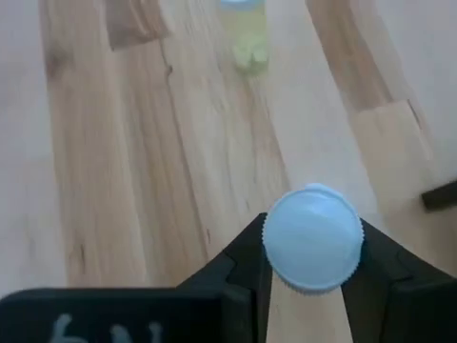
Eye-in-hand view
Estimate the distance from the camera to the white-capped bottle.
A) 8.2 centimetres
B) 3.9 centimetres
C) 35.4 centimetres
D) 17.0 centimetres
A

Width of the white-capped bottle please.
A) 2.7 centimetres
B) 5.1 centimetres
A

